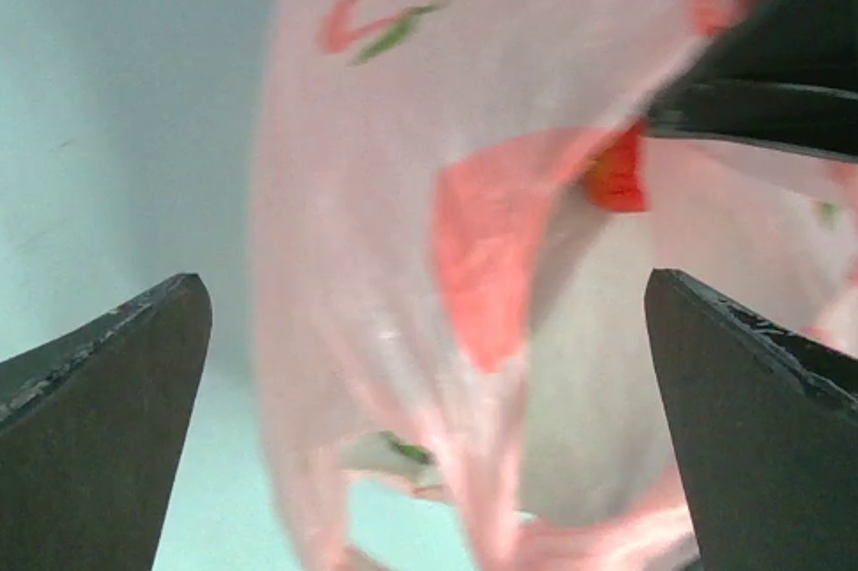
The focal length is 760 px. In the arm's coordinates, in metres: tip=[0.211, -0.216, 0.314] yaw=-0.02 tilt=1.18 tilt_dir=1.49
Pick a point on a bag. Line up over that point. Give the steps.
Bag: at (457, 251)
Going straight down, the gripper lands at: (392, 337)
Gap right in the image ≈ 0.018 m
Gap up in the image ≈ 0.023 m
Image right, in the arm's axes = (cos(yaw), sin(yaw)) = (cos(-0.02), sin(-0.02)) = (1.000, -0.020)
Image up, in the arm's axes = (-sin(yaw), cos(yaw)) = (0.020, 1.000)
Move = gap right · image right + gap up · image up = 0.018 · (1.000, -0.020) + 0.023 · (0.020, 1.000) = (0.018, 0.023) m
Target = tip + move = (0.211, -0.216) + (0.018, 0.023) = (0.229, -0.193) m
Length of the move = √(0.018² + 0.023²) = 0.029 m
Lined up already (within 0.02 m)? 0.029 ≥ 0.02, so no
